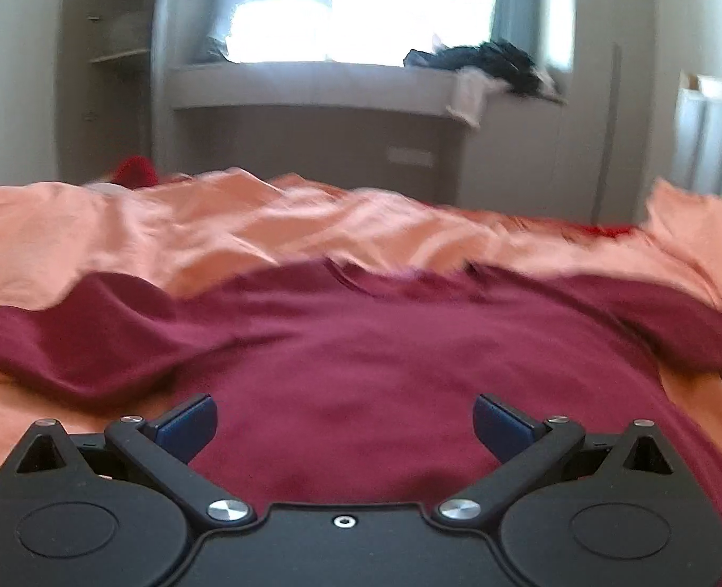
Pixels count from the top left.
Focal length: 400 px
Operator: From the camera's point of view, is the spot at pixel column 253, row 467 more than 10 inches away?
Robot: nope
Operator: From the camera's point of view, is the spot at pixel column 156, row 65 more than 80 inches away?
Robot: nope
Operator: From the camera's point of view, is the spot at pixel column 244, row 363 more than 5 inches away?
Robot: yep
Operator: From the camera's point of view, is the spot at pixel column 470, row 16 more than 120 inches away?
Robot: nope
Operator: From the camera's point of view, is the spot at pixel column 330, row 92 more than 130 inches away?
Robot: nope
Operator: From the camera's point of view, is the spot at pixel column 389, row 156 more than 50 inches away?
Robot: yep
